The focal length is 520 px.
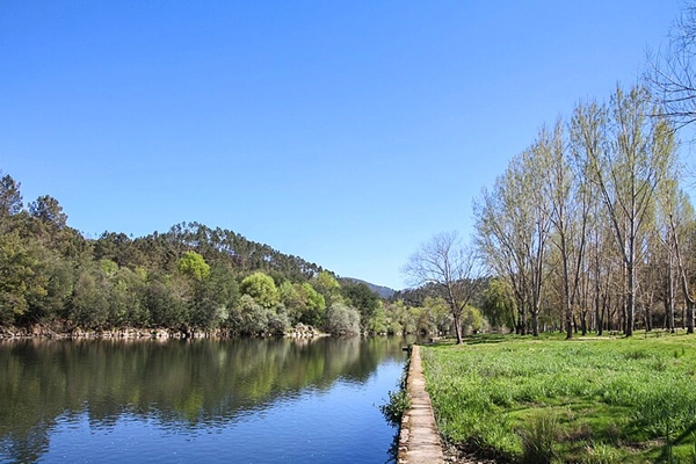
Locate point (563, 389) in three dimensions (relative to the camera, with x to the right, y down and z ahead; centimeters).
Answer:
(512, 374, 1238)

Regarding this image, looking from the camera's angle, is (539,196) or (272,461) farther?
(539,196)

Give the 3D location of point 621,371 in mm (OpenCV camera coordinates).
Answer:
(7773, 3977, 14789)

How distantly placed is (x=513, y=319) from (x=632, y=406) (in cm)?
5787

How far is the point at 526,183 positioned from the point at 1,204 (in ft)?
220

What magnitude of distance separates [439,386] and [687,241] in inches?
1703

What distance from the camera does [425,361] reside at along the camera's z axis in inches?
1081

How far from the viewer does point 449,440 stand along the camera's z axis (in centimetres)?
1101

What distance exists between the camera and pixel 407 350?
57.7 meters

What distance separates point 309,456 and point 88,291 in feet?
205

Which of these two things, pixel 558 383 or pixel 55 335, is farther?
pixel 55 335

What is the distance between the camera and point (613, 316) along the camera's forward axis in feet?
212

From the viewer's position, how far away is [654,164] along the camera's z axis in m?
33.1

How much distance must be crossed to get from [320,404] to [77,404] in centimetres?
1003

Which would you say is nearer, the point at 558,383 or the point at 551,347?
the point at 558,383

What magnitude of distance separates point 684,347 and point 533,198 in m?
23.2

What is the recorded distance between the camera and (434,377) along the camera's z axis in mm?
18969

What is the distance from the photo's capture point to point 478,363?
20.8 metres

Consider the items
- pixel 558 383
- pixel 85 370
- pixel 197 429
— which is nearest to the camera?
pixel 558 383

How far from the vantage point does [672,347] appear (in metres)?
20.9

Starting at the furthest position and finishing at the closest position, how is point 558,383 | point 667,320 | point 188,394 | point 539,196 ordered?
point 667,320, point 539,196, point 188,394, point 558,383

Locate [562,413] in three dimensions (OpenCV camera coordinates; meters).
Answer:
(4.21, 3.57, 10.22)

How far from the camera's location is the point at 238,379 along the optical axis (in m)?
30.6
